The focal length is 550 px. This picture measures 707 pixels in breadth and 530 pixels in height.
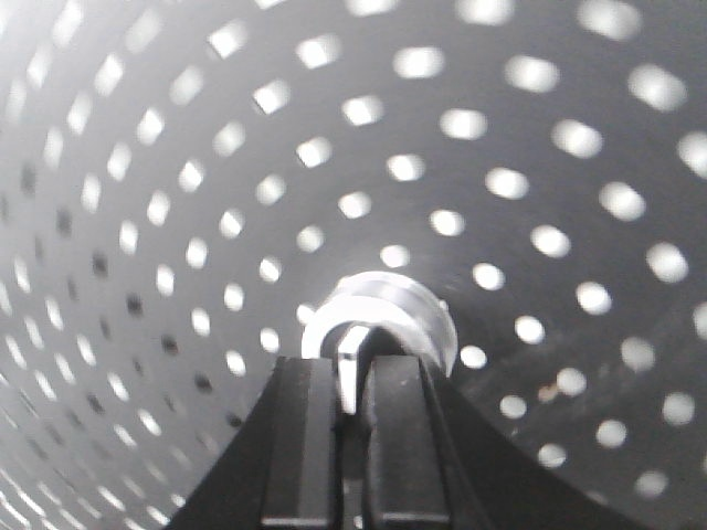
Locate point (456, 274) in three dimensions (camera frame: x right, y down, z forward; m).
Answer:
(0.026, 0.007, 0.138)

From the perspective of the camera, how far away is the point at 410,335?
0.116m

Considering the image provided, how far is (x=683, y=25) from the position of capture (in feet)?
0.364

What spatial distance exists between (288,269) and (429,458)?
80mm

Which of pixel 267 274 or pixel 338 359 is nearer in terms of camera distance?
pixel 338 359

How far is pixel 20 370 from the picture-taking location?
190 mm

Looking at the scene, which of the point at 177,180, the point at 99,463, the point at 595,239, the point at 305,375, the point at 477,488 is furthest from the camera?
the point at 99,463

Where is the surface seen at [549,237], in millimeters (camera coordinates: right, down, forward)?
(45, -2, 127)

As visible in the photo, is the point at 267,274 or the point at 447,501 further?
the point at 267,274

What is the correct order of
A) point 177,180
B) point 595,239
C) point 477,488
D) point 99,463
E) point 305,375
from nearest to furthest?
point 477,488 → point 305,375 → point 595,239 → point 177,180 → point 99,463

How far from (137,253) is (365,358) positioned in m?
0.085

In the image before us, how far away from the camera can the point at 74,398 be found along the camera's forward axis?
18.9 centimetres

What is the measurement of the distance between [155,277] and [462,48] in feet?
0.353

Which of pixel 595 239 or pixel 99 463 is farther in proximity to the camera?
pixel 99 463

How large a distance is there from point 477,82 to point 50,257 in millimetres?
130

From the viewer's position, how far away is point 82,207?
15.7cm

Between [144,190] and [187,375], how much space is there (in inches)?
2.26

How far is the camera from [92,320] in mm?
171

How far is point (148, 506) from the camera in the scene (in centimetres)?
19.3

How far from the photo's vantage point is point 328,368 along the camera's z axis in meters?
0.104

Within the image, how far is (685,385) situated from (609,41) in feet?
0.265

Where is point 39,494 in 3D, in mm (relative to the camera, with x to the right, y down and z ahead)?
(-121, 96, 214)

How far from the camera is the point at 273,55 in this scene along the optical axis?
0.130 meters
